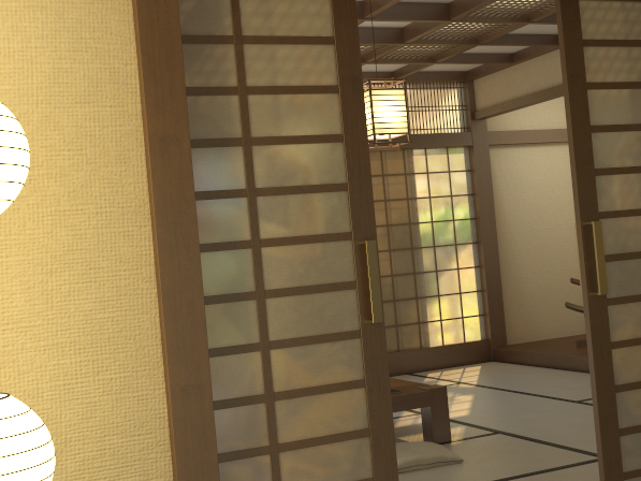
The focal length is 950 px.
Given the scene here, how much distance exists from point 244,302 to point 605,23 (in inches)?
78.0

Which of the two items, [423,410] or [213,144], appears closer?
[213,144]

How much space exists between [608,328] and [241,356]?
1.59 m

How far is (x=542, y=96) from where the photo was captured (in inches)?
344

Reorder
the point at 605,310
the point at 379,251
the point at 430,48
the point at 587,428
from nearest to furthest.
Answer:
the point at 605,310
the point at 587,428
the point at 430,48
the point at 379,251

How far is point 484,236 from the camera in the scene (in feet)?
32.1

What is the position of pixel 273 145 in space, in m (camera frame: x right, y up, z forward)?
(-0.17, 0.34, 3.39)

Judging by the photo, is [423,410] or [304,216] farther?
[423,410]

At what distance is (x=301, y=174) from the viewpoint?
135 inches

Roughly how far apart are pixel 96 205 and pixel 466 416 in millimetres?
4433

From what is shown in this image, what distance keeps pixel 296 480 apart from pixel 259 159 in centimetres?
114

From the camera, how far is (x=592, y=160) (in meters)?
3.94

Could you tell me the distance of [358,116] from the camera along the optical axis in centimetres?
352

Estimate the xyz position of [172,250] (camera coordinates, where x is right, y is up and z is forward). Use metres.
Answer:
(-0.47, -0.03, 3.04)

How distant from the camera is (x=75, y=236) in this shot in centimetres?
297

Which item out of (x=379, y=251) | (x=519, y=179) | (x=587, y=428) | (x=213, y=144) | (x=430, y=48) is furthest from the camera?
(x=519, y=179)

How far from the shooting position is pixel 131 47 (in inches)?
121

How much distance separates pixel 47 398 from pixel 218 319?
0.64m

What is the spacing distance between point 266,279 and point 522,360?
21.1 feet

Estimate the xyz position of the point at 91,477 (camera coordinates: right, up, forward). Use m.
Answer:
(-0.71, -0.73, 2.95)

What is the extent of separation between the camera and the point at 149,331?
10.0 ft

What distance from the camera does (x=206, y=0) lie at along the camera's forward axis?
331cm

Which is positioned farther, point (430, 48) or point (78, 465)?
point (430, 48)
